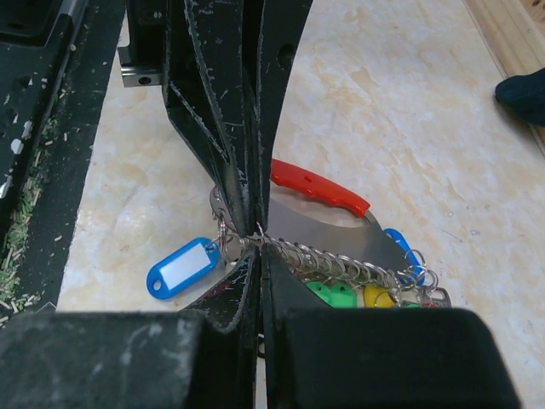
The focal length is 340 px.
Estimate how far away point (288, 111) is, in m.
0.30
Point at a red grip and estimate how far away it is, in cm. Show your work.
Pixel: (286, 175)
Endpoints: (314, 199), (323, 178)
Size in pixels = sqrt((323 - 314)^2 + (199 - 178)^2) = 23 px
True size ≈ 1.8 cm
Depth = focal length * true size / size in pixels = 340 * 1.8 / 23 = 26.6 cm
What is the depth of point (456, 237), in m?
0.28
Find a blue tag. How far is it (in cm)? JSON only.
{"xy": [392, 233], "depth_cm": 25.5}
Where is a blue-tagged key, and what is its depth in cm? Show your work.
Pixel: (190, 263)
Endpoints: (149, 291), (217, 245)
Size in pixels = sqrt((217 - 149)^2 + (291 - 245)^2) = 82 px
True size ≈ 4.6 cm
Depth = focal length * true size / size in pixels = 340 * 4.6 / 82 = 19.1 cm
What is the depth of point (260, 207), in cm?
15.2
